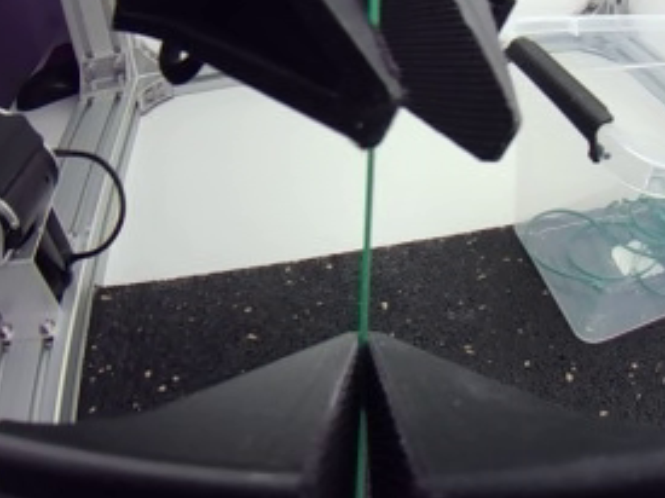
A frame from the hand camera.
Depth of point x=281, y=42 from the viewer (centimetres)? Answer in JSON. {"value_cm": 10.8}
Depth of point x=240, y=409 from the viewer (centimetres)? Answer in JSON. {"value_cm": 6.0}
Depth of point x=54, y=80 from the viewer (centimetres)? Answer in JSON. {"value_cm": 71.1}
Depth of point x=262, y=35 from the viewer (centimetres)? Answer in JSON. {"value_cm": 11.2}
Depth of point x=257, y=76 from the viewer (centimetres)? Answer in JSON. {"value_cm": 11.2}
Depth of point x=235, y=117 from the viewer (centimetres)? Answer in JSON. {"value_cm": 63.6}
